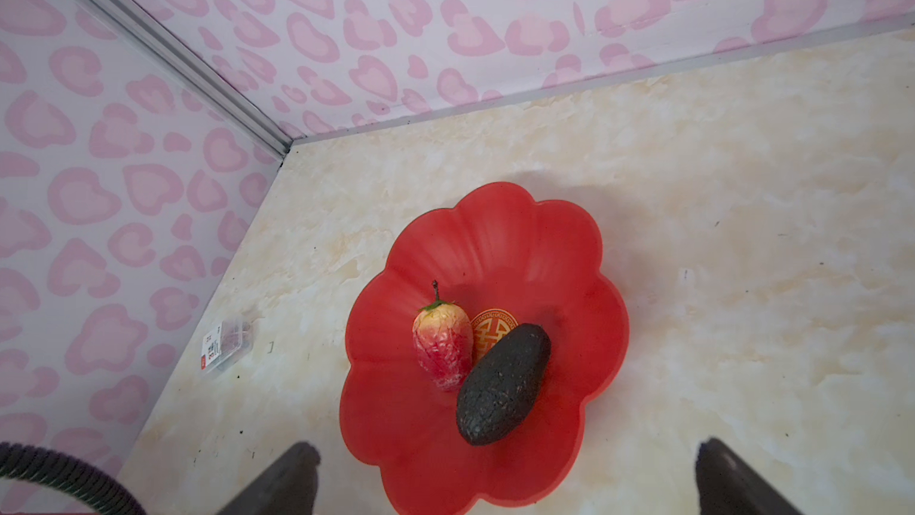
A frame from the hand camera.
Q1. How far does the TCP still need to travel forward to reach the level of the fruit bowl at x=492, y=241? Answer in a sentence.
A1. The remaining forward travel before the fingers are even with the fruit bowl at x=492, y=241 is 28.4 centimeters.

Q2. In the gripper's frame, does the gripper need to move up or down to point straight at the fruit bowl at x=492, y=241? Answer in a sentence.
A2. In the gripper's frame, pointing straight at the fruit bowl at x=492, y=241 requires the gripper to move down.

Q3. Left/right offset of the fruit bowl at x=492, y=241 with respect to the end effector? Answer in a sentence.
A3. To be in line with the fruit bowl at x=492, y=241, the fingertips should slide 0.6 centimeters left.

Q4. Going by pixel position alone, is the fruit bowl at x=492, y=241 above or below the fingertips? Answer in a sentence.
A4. The fruit bowl at x=492, y=241 appears above the fingertips in the frame.

